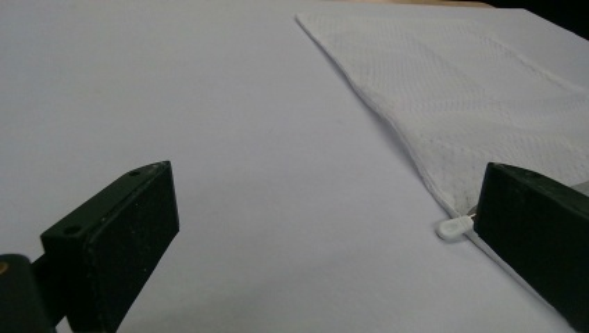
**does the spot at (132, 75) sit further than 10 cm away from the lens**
yes

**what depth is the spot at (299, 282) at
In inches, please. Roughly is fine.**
6

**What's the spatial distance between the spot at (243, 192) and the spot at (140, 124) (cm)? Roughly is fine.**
9

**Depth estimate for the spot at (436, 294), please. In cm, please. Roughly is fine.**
15

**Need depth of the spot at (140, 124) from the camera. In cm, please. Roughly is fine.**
20

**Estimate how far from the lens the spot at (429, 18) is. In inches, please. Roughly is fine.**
18

